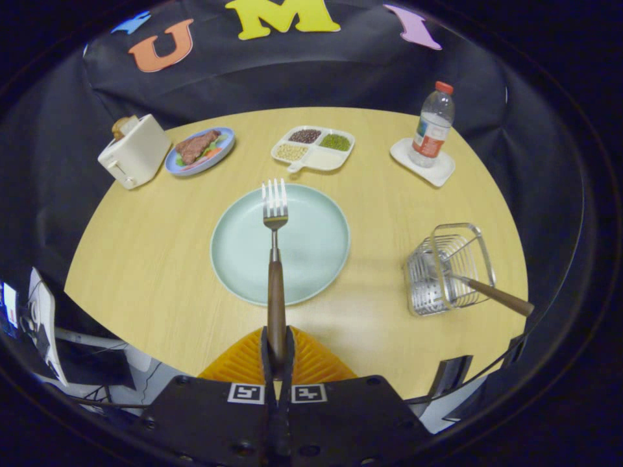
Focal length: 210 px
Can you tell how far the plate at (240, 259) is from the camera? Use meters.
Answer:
0.29 meters
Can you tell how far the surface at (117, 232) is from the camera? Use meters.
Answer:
0.34 meters
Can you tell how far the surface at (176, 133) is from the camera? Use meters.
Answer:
0.59 meters
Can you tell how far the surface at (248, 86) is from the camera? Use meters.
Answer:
0.56 meters
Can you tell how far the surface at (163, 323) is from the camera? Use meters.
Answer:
0.24 meters
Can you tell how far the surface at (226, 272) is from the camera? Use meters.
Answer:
0.28 meters
